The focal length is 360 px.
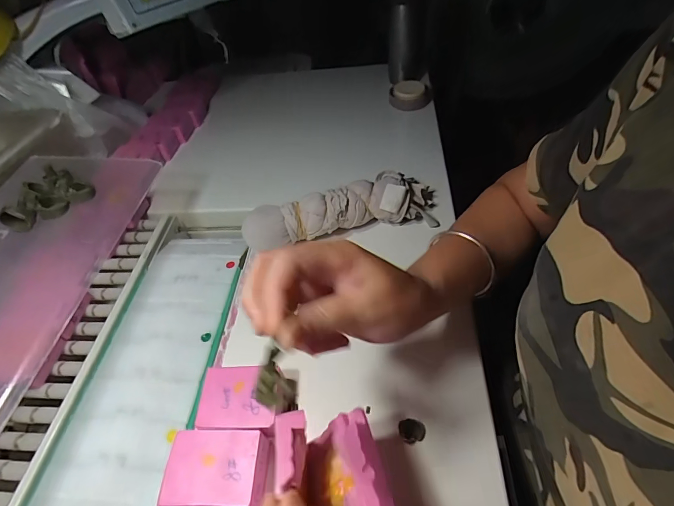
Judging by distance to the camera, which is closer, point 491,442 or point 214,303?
point 491,442

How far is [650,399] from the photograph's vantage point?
0.607ft

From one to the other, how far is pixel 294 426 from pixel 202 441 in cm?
9.7

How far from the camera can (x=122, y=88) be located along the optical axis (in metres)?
0.780

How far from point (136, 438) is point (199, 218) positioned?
29.7cm

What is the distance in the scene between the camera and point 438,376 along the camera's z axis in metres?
0.338

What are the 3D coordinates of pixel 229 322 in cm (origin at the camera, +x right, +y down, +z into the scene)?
(-11.8, 7.7, 40.0)

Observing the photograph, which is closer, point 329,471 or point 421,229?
point 329,471

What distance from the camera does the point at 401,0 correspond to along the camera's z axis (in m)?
0.570

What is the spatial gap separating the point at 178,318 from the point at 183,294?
3.0 cm

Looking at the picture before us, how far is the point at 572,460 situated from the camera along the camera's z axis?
0.218m

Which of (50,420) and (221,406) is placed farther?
(50,420)

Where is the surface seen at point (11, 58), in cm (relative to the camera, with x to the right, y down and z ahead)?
(-43.6, -26.0, 48.9)

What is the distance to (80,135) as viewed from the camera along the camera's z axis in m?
0.531

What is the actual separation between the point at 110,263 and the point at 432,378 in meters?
0.420

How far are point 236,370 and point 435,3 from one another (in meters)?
0.661

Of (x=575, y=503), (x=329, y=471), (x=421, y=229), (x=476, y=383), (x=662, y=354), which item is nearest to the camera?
(x=662, y=354)

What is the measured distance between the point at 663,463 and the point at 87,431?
0.418 m

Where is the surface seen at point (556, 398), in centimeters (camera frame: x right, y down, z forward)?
(13.9, 9.2, 23.0)

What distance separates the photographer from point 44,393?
0.370 meters

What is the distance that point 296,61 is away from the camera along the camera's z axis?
1.015 meters

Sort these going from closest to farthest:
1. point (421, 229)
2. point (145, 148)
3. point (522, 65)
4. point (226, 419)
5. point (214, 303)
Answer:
point (226, 419), point (214, 303), point (421, 229), point (145, 148), point (522, 65)

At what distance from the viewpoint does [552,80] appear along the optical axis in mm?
955
